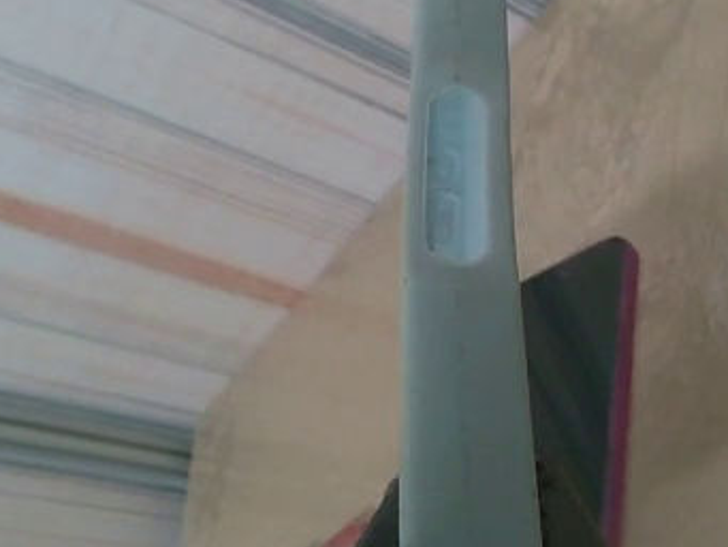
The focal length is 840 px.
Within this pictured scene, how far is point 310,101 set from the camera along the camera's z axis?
0.572 meters

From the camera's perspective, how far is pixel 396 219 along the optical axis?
2.012 ft

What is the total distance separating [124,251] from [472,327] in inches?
25.88

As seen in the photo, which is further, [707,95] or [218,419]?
[218,419]

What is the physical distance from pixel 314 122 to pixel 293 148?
2.9 cm

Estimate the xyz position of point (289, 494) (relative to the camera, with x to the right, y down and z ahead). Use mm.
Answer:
(-52, 161, 639)

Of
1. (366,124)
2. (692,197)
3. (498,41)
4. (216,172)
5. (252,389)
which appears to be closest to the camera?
(498,41)

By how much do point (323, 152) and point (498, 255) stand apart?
1.779 feet

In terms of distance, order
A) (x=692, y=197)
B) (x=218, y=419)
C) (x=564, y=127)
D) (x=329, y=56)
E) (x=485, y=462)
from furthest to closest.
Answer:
(x=218, y=419) → (x=329, y=56) → (x=564, y=127) → (x=692, y=197) → (x=485, y=462)

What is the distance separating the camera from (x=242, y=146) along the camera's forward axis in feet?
1.989

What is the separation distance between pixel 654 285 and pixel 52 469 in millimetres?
711

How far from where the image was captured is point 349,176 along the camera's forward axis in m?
0.628

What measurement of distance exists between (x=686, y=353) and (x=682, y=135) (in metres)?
0.101

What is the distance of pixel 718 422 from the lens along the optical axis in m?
0.297

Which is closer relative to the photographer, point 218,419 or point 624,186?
point 624,186

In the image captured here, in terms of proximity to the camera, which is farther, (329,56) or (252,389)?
(252,389)

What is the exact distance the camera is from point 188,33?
53.0 cm

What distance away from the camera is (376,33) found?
20.67 inches

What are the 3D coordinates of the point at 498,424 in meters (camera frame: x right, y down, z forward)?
(0.011, 0.012, 0.070)

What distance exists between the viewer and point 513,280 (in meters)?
0.076

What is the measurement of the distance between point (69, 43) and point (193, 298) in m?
0.269

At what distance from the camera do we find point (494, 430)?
0.070m

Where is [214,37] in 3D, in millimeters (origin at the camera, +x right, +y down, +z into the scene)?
(-92, -148, 532)
